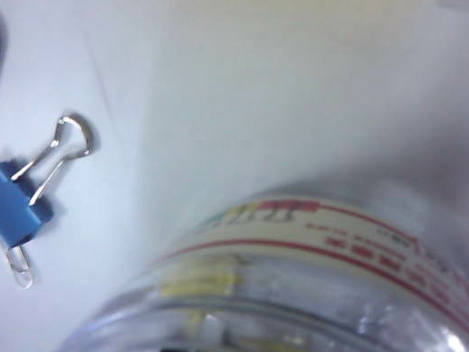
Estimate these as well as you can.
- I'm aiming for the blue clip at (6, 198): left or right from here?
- Left
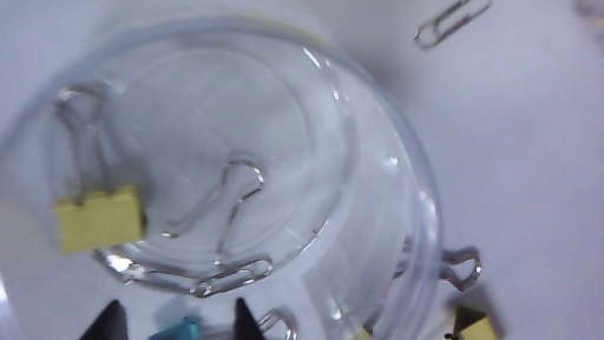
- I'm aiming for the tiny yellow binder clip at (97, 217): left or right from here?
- Left
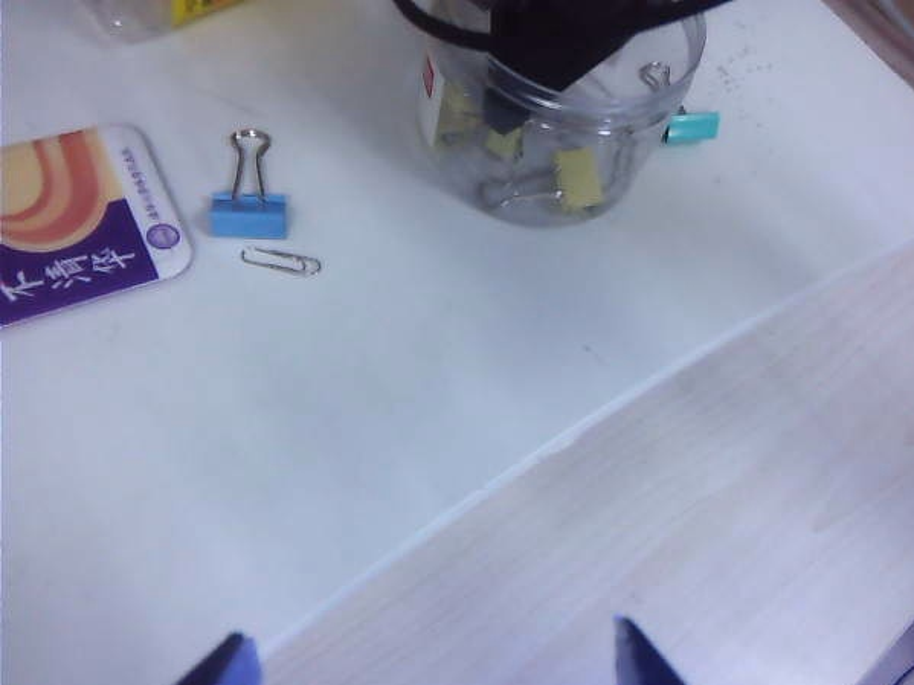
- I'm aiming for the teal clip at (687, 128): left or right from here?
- Right
